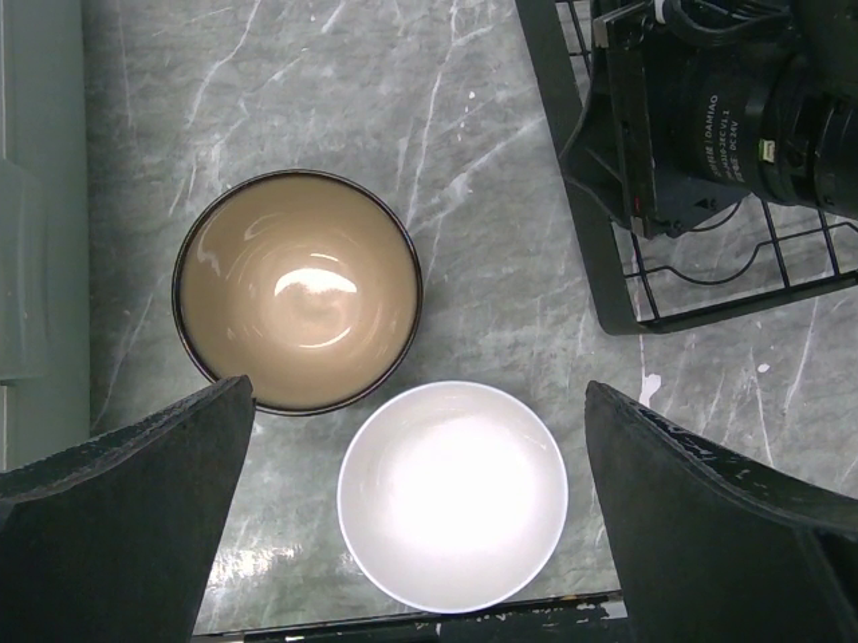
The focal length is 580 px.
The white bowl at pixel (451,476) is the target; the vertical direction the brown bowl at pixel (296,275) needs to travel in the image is down.
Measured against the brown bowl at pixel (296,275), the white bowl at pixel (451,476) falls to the right in the image.
